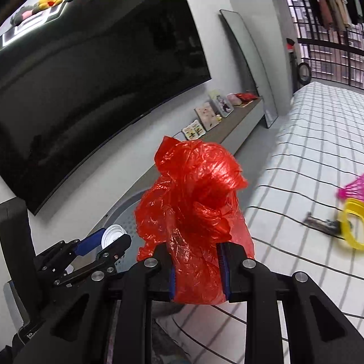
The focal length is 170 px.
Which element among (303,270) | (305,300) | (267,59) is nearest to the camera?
(305,300)

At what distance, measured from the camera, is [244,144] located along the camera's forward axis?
159.6cm

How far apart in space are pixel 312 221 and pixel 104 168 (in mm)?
917

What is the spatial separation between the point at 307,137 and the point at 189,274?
0.391 m

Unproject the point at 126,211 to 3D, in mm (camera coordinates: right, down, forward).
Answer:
(-136, 69, 401)

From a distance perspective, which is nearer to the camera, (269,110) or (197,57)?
(197,57)

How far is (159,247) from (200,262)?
0.087 ft

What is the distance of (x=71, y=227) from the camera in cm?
77.0

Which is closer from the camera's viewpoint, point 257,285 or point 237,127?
point 257,285

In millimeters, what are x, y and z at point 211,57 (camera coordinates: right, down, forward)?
(220, -1100, 1207)

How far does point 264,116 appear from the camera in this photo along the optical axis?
168.3 cm

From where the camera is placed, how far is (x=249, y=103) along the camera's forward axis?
4.691 feet

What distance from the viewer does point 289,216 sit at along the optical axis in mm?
200

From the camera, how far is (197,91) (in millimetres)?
1223

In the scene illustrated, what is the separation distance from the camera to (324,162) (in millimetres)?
242

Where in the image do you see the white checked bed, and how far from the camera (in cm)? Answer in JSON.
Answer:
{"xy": [310, 156], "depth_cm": 26.4}

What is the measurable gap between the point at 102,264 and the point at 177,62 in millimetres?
1144

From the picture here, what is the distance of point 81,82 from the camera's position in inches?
22.94
